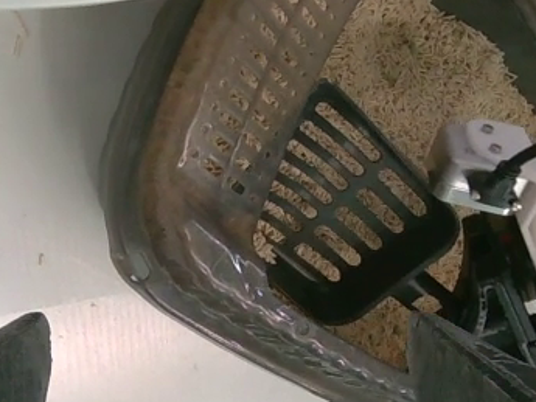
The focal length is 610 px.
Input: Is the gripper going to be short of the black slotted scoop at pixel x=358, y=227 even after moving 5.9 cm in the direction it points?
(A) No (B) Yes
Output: B
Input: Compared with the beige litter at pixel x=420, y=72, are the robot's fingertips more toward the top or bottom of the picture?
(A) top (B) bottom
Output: B
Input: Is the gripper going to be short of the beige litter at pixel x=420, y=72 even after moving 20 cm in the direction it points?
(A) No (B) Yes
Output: B
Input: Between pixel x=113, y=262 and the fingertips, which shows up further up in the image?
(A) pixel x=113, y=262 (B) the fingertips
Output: A
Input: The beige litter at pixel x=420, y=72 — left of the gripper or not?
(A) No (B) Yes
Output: A
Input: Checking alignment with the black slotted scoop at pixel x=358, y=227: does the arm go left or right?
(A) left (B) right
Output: B
